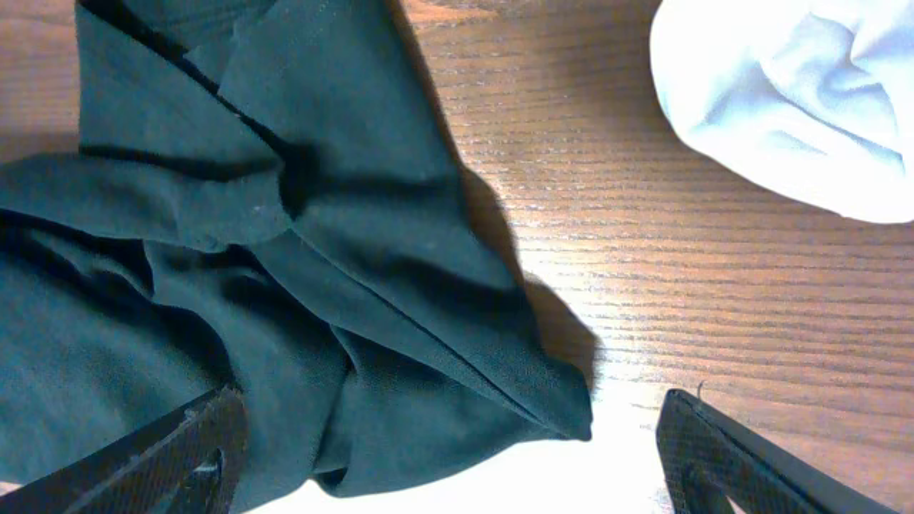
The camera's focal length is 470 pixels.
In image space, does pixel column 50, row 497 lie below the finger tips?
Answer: Yes.
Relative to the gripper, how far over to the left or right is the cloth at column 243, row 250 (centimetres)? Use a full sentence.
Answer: The arm's lateral step to align the jaws with the cloth at column 243, row 250 is 9.9 centimetres left.
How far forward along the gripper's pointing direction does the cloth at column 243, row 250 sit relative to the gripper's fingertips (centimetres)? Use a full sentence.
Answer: Along the gripper's pointing direction, the cloth at column 243, row 250 lies ahead of the fingertips by 12.5 centimetres.
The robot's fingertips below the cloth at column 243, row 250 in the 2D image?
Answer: Yes.
